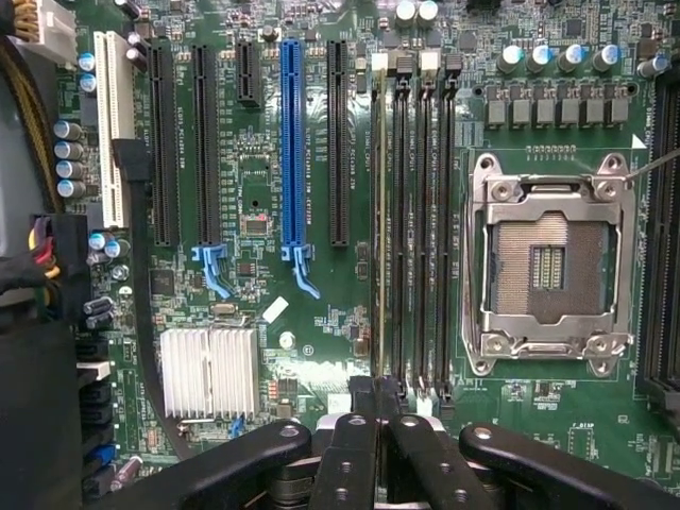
Which way should I slide the picture under the crop box to centre the open processor socket, right or left? Left.
To keep the finned silver heatsink from colliding with the open processor socket, which sideways direction in the image should it not be moved, left or right? Right.
To drag the finned silver heatsink toward the centre of the photo, which way should it be pulled, right or left? Right.
